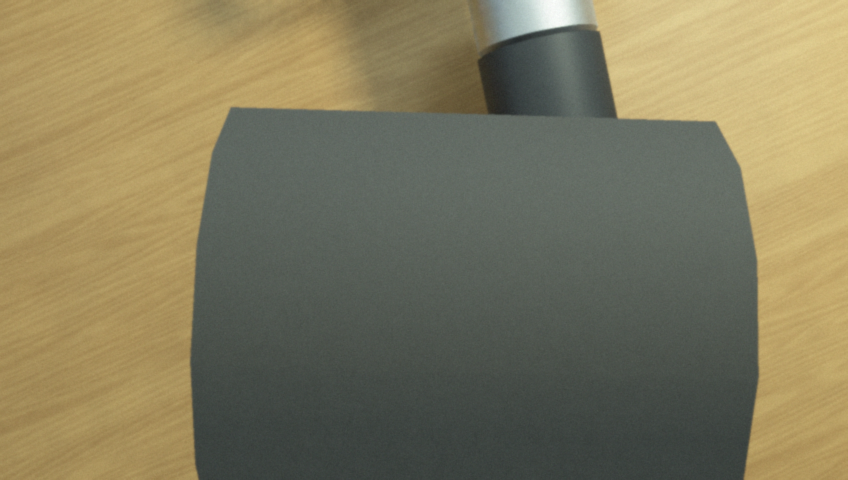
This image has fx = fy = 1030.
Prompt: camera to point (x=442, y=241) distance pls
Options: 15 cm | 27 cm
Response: 15 cm

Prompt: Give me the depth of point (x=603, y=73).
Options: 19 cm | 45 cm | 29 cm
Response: 45 cm

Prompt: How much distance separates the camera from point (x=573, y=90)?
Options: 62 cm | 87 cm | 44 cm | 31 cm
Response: 44 cm

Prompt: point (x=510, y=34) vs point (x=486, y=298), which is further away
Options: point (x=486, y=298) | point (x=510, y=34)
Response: point (x=510, y=34)

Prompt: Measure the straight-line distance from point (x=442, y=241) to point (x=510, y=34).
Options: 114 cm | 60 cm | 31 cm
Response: 31 cm

